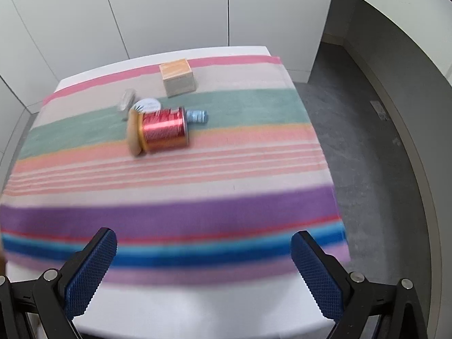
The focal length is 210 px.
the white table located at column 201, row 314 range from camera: 20.6 cm
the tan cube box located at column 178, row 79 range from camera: 32.7 cm
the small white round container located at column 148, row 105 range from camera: 33.4 cm
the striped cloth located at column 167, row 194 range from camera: 27.7 cm
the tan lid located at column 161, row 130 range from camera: 26.6 cm
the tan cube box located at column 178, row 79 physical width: 5.2 cm
